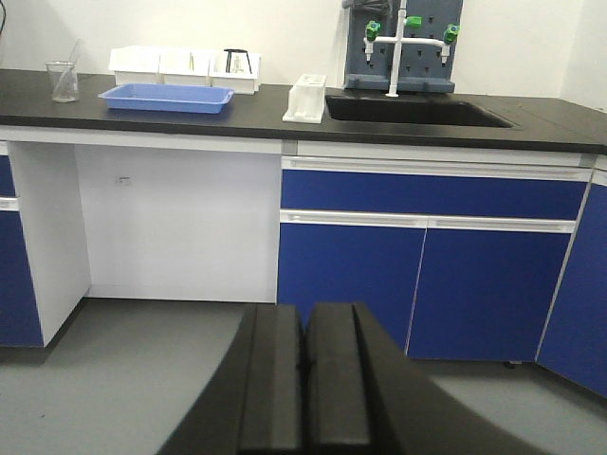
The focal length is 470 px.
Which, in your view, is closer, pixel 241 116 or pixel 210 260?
pixel 241 116

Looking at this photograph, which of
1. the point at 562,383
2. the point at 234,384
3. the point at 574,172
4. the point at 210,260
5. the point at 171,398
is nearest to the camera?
the point at 234,384

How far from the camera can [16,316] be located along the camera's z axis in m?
1.328

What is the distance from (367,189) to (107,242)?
96.0cm

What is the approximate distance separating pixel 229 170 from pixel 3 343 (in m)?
0.829

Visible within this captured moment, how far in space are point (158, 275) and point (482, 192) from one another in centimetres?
111.9

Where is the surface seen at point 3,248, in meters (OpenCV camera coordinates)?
(-0.792, 0.090, 1.245)

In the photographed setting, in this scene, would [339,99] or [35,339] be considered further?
[339,99]

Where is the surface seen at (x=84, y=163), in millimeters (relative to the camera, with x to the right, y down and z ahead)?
(-706, -166, 1521)

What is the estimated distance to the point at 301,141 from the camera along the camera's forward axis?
3.730ft

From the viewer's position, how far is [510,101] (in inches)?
65.21

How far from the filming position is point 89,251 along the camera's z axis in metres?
1.643

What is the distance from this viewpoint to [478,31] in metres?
1.711

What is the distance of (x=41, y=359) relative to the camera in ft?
4.728

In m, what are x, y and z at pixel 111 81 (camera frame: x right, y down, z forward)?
(-0.665, -0.464, 1.630)

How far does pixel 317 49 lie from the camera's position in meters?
1.737

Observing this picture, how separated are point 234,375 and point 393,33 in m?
1.766

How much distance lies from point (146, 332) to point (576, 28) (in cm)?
185.4

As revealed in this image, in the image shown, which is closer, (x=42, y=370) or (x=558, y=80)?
(x=42, y=370)

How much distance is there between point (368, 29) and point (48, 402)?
1.389 meters

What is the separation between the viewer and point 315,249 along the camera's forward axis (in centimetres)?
125.5

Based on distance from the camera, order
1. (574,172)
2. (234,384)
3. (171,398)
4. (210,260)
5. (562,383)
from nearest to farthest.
(234,384) < (574,172) < (171,398) < (562,383) < (210,260)

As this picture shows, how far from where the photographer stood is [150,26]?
1.712m
